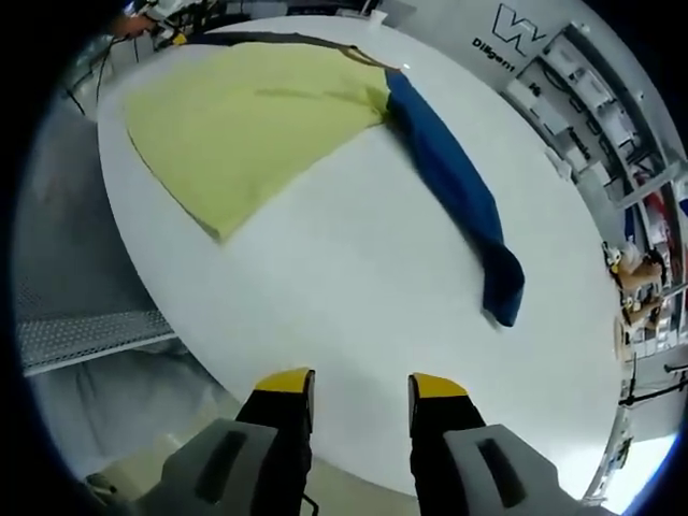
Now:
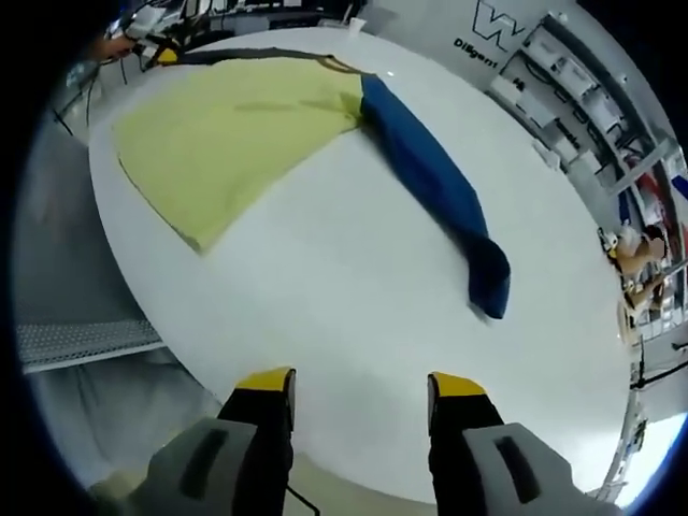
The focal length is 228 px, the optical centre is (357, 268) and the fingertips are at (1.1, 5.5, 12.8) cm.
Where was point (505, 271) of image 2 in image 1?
[520, 280]
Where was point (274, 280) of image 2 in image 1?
[296, 275]
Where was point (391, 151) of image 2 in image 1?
[416, 149]
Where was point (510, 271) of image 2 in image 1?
[524, 281]
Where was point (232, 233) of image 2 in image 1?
[254, 224]
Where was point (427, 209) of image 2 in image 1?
[448, 212]
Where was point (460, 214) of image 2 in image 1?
[479, 220]
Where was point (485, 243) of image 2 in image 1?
[501, 251]
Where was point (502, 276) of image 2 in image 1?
[516, 285]
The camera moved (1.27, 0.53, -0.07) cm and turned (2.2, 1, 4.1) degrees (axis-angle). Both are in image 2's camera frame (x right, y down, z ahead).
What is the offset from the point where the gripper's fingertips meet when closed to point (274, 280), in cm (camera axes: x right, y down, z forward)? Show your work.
Match in image 1: (296, 275)
Lens distortion: too large to triangulate
Estimated depth ≈ 14.4 cm
Right of the camera ≈ -5.5 cm
Down from the camera ≈ 0.8 cm
From the fingertips = (right, down, depth) − fingertips = (-5.5, 0.8, 14.4) − (1.1, 5.5, 12.8) = (-6.6, -4.7, 1.6) cm
If I closed now, would that point be between the fingertips? no
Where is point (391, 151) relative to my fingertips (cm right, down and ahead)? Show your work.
Match in image 1: (416, 149)
Lens distortion: too large to triangulate
Estimated depth ≈ 21.2 cm
Right of the camera ≈ 3.6 cm
Down from the camera ≈ -12.2 cm
From the fingertips = (right, down, depth) − fingertips = (3.6, -12.2, 21.2) − (1.1, 5.5, 12.8) = (2.5, -17.7, 8.4) cm
If I closed now, would that point be between the fingertips? no
